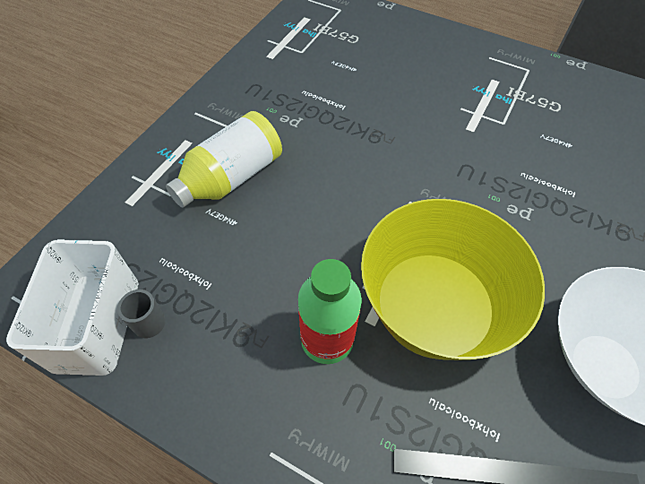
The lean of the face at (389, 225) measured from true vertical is 17°.
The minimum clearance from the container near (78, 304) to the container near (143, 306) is 0.4 centimeters.
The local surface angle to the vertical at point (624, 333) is 37°.
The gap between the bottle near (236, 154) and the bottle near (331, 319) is 16.8 centimeters.
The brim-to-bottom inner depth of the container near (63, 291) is 6.4 centimeters.
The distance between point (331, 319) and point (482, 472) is 18.4 centimeters.
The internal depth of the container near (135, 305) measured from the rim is 3.8 centimeters.
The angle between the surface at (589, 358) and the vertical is 90°.
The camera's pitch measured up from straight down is 33°.
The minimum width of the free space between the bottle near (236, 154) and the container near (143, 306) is 10.9 centimeters.
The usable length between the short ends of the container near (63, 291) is 9.8 centimeters.
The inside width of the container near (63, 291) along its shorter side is 5.9 centimeters.
